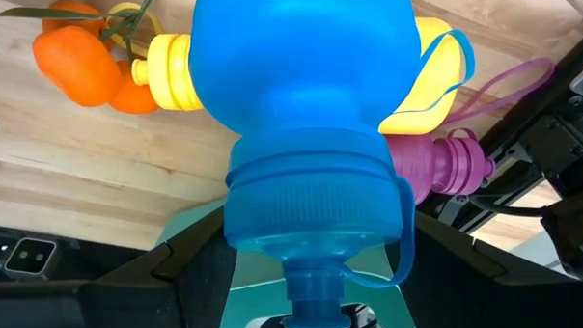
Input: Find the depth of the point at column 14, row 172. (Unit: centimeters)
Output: 32.6 centimetres
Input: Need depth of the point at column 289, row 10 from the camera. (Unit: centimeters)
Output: 7.4 centimetres
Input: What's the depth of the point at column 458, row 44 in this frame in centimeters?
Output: 18.8 centimetres
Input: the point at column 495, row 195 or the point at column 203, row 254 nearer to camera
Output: the point at column 203, row 254
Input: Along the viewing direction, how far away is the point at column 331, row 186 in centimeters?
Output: 6.8 centimetres
